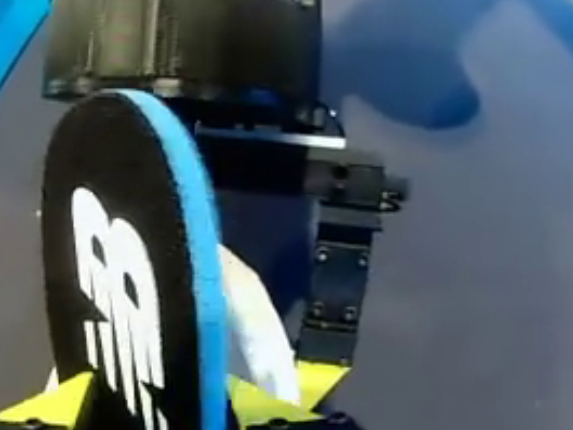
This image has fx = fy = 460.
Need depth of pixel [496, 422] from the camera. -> 20.1cm
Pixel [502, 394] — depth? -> 20.9cm
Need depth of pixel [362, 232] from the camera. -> 15.4cm
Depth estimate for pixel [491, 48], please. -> 37.5cm
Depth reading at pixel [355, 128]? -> 31.3cm
